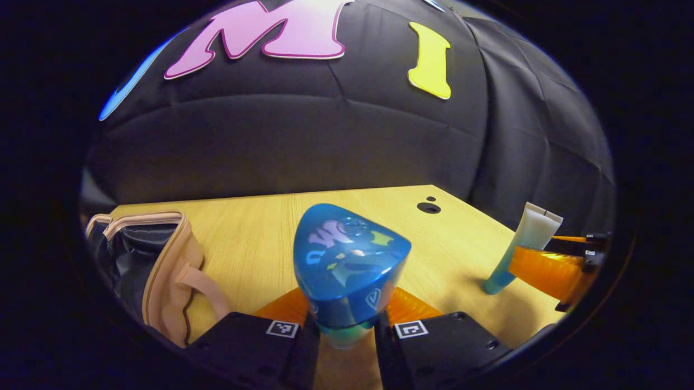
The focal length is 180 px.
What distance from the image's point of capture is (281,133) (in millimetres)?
306

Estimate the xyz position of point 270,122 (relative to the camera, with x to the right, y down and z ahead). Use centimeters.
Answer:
(-13.9, -15.0, 28.5)

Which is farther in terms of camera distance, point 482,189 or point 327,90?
point 482,189

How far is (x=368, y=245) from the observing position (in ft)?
0.230

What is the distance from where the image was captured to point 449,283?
17.3cm

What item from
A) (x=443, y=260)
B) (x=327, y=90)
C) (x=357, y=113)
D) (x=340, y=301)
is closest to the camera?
(x=340, y=301)

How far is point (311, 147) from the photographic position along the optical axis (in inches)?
13.57

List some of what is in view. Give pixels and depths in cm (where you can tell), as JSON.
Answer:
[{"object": "bottle", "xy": [349, 267], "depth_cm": 6.3}, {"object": "suitcase", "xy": [153, 267]}, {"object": "tube", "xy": [524, 241]}, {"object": "table", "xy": [259, 239], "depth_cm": 24.6}]

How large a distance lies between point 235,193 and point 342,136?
0.276 meters

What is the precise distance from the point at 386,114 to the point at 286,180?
0.265 meters

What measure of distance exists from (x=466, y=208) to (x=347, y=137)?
13.51 inches

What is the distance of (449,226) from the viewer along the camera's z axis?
30.4cm

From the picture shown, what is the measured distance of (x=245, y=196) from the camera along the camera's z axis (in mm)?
374

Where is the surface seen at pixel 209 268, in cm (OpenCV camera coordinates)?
(-18.5, 11.0, 17.0)

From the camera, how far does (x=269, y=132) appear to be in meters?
0.296

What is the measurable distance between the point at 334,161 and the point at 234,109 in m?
0.243

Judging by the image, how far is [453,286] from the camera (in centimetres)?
16.7

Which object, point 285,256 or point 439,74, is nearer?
point 285,256
